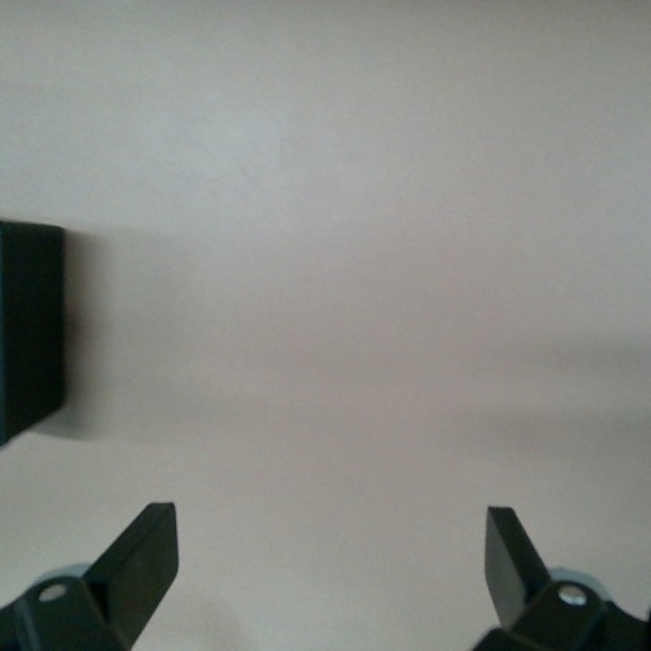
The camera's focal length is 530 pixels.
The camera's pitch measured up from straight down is 17 deg.
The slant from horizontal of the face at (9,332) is 88 deg.
